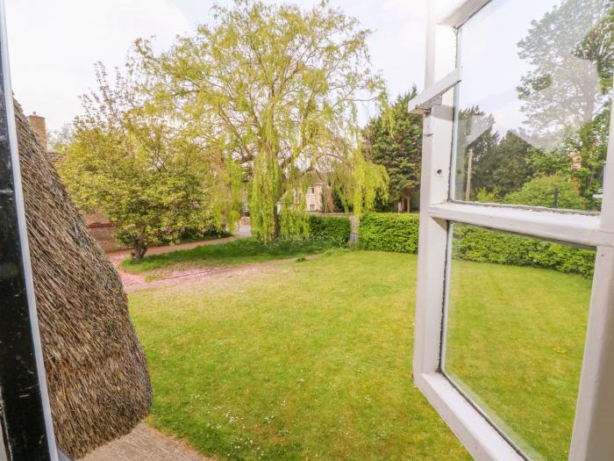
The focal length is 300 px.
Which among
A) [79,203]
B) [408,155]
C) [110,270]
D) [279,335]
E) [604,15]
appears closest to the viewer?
[604,15]

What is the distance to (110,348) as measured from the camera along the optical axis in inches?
73.7

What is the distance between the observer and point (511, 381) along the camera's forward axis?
30.3 inches

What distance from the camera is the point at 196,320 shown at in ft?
16.8

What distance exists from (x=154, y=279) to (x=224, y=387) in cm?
546

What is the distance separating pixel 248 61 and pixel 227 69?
66 cm

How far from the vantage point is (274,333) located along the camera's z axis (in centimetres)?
460

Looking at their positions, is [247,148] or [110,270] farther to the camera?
[247,148]

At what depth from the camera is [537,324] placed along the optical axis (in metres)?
0.70

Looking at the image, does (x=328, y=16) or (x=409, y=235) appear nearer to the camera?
(x=328, y=16)

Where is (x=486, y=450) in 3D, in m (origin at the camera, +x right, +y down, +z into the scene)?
(0.37, 0.45, 0.62)

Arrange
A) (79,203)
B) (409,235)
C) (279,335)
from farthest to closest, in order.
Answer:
(409,235) → (79,203) → (279,335)

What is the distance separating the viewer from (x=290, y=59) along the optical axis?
898cm

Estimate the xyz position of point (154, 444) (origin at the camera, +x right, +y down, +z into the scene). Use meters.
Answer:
(-1.29, 1.81, 2.56)

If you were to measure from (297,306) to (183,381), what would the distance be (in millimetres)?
2593

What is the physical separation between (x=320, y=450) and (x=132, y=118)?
925cm

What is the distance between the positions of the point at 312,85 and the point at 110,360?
847 cm

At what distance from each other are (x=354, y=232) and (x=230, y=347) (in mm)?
10559

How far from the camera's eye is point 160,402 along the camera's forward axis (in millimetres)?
3049

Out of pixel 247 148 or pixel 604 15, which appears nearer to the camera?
pixel 604 15

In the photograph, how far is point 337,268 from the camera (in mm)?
8688

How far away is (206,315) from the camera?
5.34m

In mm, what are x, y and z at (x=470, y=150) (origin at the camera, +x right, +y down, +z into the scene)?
(433, -211, 802)
